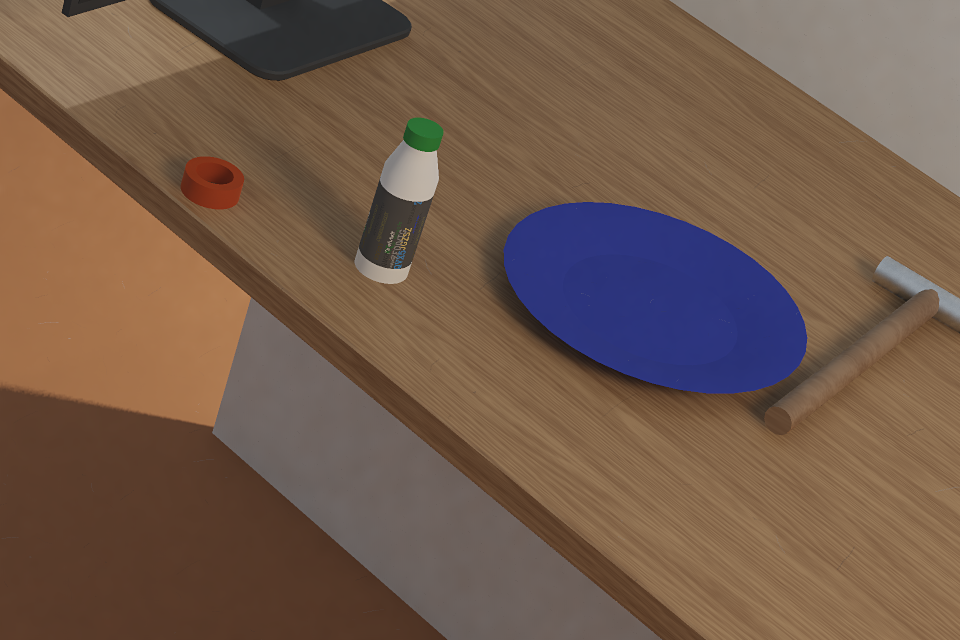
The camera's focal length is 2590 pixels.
From this photo, how wide is the roll of tape?
=> 0.05 m
i wonder if the bottle is wider than 0.02 m
=> yes
For this image, determine the depth of the roll of tape.
=> 2.12 m
Measure the bottle for me, longest side.
=> 0.14 m
Taking depth into account, what's the distance between the bottle at (401, 204) and the roll of tape at (208, 191)?
=> 0.17 m
